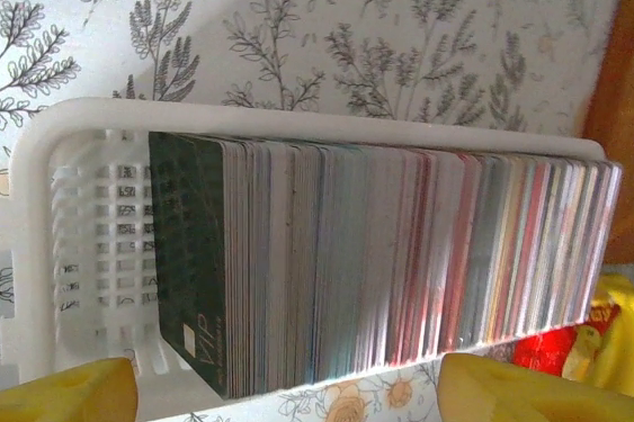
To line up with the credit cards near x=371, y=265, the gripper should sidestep right.
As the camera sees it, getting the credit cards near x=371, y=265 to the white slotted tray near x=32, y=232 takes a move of 9.9 cm to the left, 1.3 cm up and 3.5 cm back.
